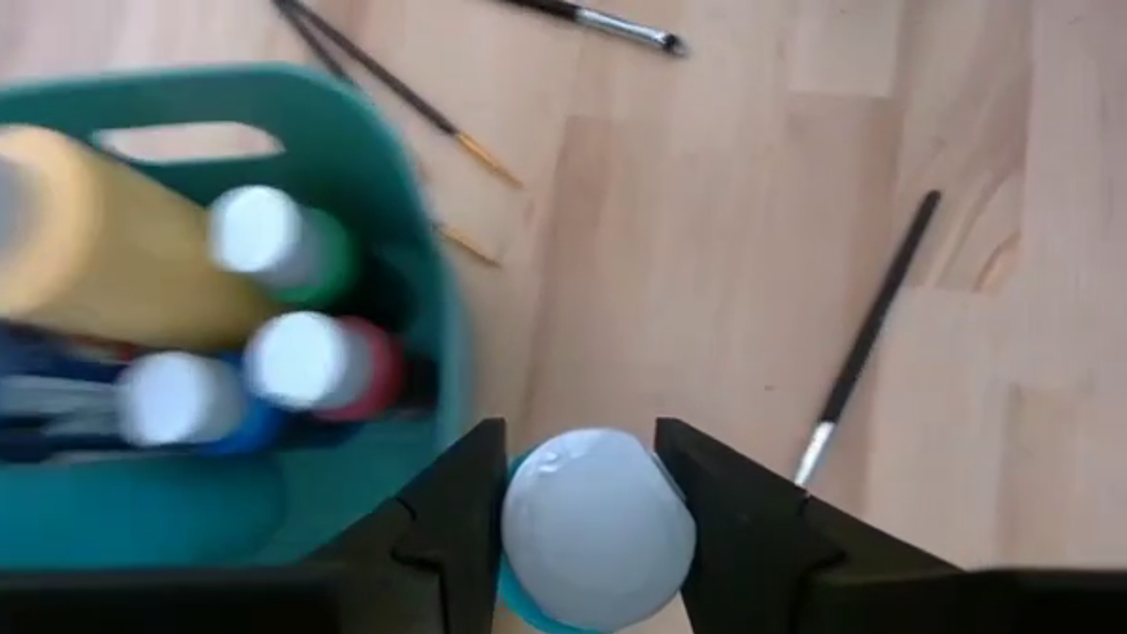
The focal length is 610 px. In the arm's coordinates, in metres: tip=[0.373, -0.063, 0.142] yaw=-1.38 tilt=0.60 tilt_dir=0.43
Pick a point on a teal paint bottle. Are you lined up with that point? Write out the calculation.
Teal paint bottle: pixel (593, 533)
Where the gripper would land if it went straight down: (584, 451)
Gap right in the picture ≈ 0.003 m
Gap up in the picture ≈ -0.013 m
Picture right, in the arm's axes = (cos(yaw), sin(yaw)) = (cos(-1.38), sin(-1.38)) = (0.190, -0.982)
Picture up, in the arm's axes = (-sin(yaw), cos(yaw)) = (0.982, 0.190)
Move = gap right × picture right + gap up × picture up = 0.003 × (0.190, -0.982) + (-0.013) × (0.982, 0.190) = (-0.012, -0.005) m
Goal = tip + move = (0.373, -0.063) + (-0.012, -0.005) = (0.361, -0.068) m
Distance to move = √((-0.012)² + (-0.005)²) = 0.013 m
Lined up (within 0.02 m)? 0.013 < 0.02, so yes
